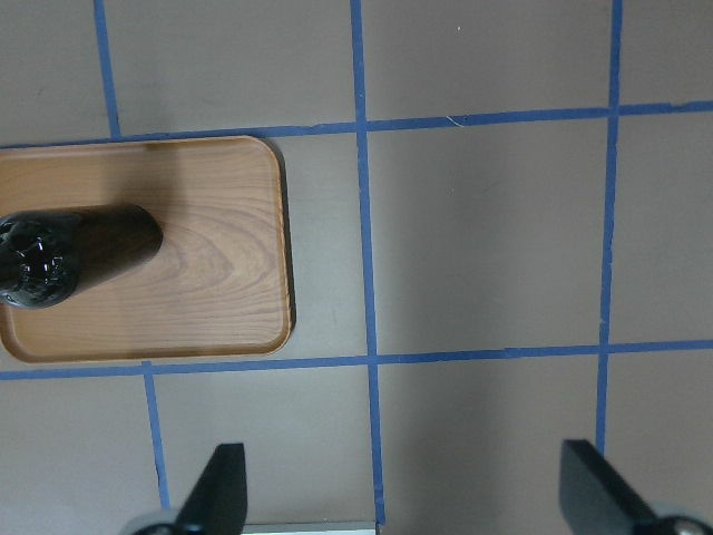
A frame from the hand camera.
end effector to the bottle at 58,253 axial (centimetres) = 21
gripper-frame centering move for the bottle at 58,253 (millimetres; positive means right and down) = (-227, -45)
